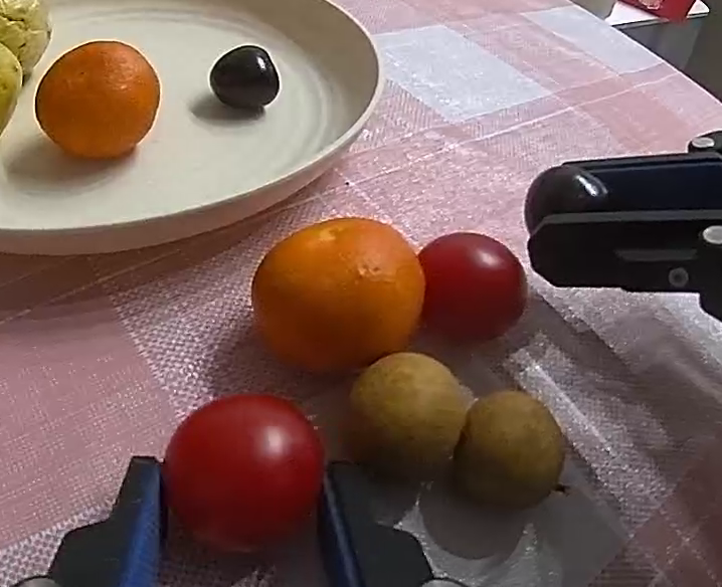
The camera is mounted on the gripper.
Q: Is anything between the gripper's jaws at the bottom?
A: Yes, a round red item.
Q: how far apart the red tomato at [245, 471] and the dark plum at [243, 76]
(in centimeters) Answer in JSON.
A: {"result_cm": 15.1}
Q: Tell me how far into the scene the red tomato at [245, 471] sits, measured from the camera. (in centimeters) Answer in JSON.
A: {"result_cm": 10.5}
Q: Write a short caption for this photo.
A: Robot grippers among fruit on a table
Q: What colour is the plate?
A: Cream or off-white.
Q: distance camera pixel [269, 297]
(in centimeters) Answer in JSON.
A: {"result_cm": 13.6}
